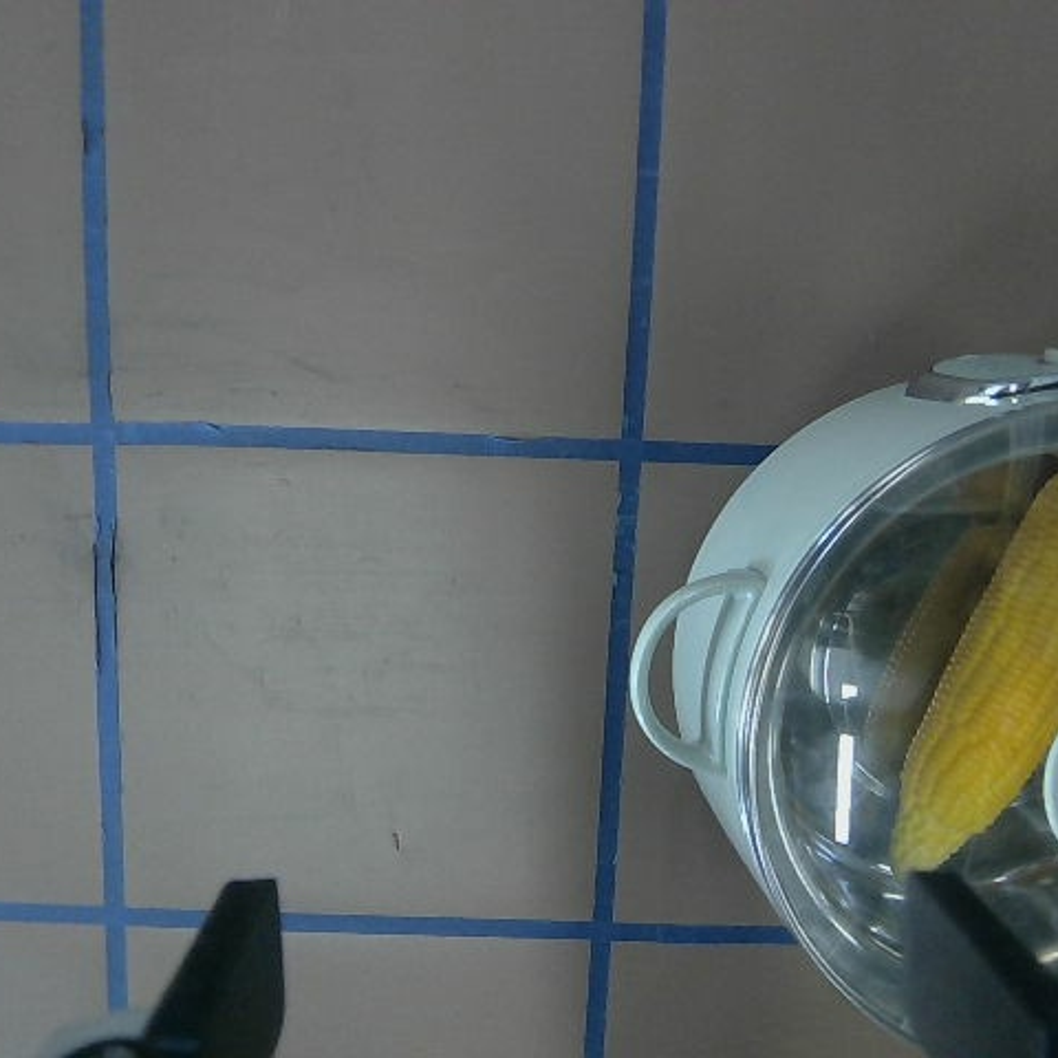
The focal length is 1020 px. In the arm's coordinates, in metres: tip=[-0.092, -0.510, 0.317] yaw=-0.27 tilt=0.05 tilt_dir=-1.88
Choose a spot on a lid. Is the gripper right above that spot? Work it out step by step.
Lid: pixel (858, 640)
Spot straight below the gripper: (532, 552)
Gap right in the image ≈ 0.143 m
Gap up in the image ≈ -0.035 m
Image right, in the arm's axes = (cos(yaw), sin(yaw)) = (cos(-0.27), sin(-0.27)) = (0.964, -0.267)
Image up, in the arm's axes = (-sin(yaw), cos(yaw)) = (0.267, 0.964)
Move = gap right * image right + gap up * image up = 0.143 * (0.964, -0.267) + (-0.035) * (0.267, 0.964) = (0.129, -0.072) m
New position = tip + move = (-0.092, -0.510) + (0.129, -0.072) = (0.037, -0.582) m
Distance to move = sqrt(0.129^2 + (-0.072)^2) = 0.148 m
Lined up (within 0.02 m)? 0.148 >= 0.02, so no
